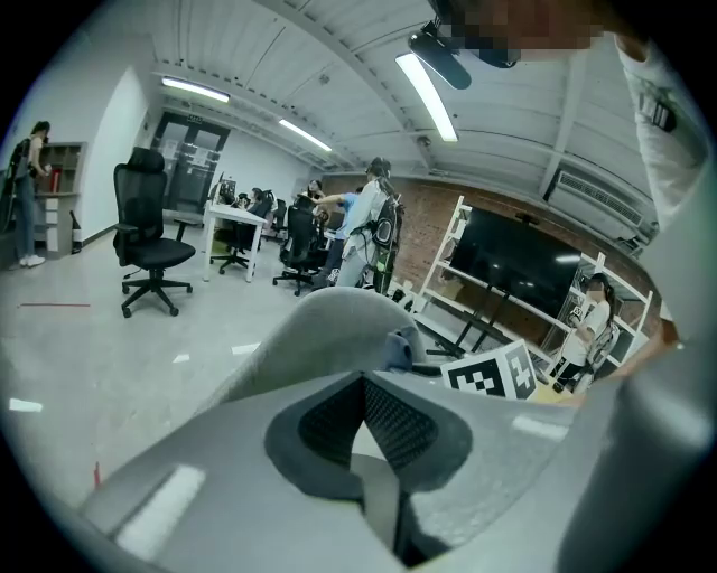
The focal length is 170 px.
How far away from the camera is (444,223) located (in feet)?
8.568

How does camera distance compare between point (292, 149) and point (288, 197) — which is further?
point (288, 197)

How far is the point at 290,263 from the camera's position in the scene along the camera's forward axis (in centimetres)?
183.6

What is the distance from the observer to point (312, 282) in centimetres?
229.6

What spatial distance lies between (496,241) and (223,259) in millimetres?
3118

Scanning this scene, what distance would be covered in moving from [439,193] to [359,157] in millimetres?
2277

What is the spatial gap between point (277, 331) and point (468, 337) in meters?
2.746

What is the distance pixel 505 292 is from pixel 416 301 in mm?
1186

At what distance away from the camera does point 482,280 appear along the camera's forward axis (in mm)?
1476

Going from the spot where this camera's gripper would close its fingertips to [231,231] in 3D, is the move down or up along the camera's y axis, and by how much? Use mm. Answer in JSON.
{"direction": "up", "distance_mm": 795}

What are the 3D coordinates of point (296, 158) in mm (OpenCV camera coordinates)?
(-1769, -3618, 3879)

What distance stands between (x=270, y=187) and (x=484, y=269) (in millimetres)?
5020

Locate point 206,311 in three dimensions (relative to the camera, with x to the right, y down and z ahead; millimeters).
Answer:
(-1200, 187, 1056)

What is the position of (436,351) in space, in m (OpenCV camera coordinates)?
(0.846, 0.712, 1.720)

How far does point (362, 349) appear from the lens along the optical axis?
0.339 meters

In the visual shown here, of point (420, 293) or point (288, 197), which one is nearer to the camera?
point (420, 293)

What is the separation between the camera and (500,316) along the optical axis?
1.968 m

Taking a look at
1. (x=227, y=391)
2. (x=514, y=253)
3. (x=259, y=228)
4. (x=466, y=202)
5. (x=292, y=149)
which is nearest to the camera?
(x=227, y=391)

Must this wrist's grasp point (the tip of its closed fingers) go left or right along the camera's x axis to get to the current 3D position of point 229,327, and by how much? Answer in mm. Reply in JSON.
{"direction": "left", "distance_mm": 961}

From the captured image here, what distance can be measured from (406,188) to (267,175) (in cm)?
354.4

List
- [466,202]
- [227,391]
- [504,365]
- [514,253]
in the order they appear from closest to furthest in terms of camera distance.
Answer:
[504,365] → [227,391] → [514,253] → [466,202]

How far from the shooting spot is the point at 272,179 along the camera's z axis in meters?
3.783

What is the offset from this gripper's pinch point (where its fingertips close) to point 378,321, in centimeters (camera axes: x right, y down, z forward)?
(2.9, 1.6, 22.9)

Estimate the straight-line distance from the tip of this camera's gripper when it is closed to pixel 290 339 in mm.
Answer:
214

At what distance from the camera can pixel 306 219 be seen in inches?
65.99

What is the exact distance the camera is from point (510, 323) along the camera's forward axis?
1881mm

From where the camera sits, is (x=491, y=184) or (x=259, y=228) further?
(x=491, y=184)
